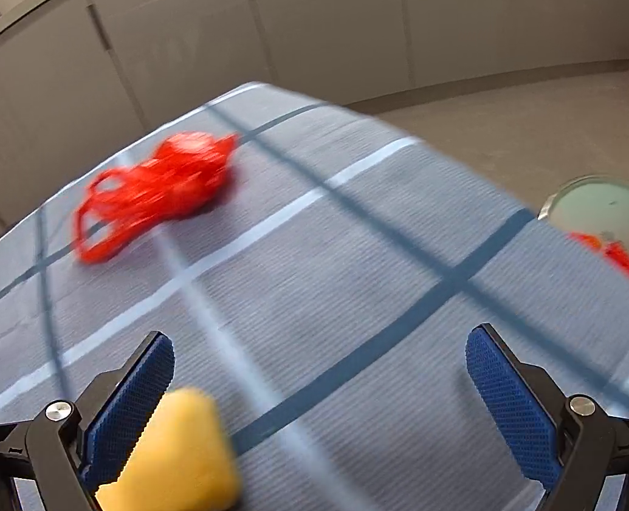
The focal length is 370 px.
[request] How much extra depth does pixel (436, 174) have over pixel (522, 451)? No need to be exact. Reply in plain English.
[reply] The depth offset of pixel (436, 174) relative to pixel (522, 451) is 16 centimeters.
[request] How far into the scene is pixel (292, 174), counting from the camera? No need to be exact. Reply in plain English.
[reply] Pixel (292, 174) sits 26 centimeters from the camera.
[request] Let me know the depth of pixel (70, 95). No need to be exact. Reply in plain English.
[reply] The distance between the lens and pixel (70, 95) is 89 centimeters.
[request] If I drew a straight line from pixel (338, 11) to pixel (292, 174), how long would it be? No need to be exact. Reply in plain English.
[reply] Between pixel (338, 11) and pixel (292, 174), the distance is 89 centimeters.
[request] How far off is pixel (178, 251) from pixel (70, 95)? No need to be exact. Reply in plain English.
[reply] The vector from pixel (70, 95) to pixel (178, 251) has a length of 104 centimeters.
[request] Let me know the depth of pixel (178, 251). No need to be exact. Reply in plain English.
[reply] Pixel (178, 251) is at a depth of 23 centimeters.
